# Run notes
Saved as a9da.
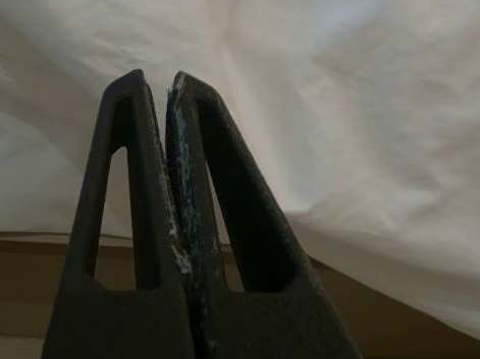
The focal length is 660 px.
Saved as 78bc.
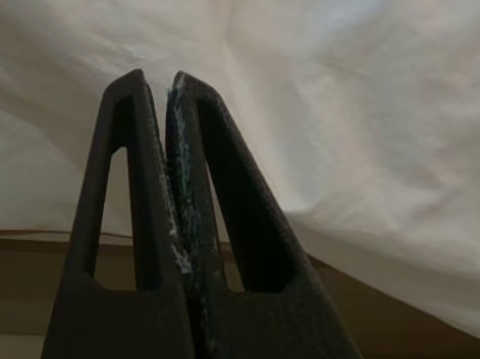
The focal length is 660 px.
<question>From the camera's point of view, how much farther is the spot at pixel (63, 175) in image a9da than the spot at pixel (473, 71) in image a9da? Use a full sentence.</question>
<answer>Compared with the spot at pixel (473, 71) in image a9da, the spot at pixel (63, 175) in image a9da is farther from the lens by 101 millimeters.</answer>
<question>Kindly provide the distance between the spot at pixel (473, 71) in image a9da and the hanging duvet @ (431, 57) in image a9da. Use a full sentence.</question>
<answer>Between the spot at pixel (473, 71) in image a9da and the hanging duvet @ (431, 57) in image a9da, the distance is 25 millimeters.</answer>
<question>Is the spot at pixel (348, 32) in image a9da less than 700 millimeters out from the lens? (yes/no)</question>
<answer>Yes</answer>
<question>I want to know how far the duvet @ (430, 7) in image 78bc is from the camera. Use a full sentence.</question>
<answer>Looking through the camera, the duvet @ (430, 7) in image 78bc is about 352 millimeters away.</answer>
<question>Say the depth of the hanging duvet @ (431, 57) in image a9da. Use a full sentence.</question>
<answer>Measured from the camera, the hanging duvet @ (431, 57) in image a9da is 360 millimeters away.</answer>
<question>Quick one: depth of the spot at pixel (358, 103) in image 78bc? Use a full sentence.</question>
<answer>The depth of the spot at pixel (358, 103) in image 78bc is 355 millimeters.</answer>
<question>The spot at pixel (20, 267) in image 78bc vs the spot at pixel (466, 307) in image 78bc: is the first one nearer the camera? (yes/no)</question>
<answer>No</answer>
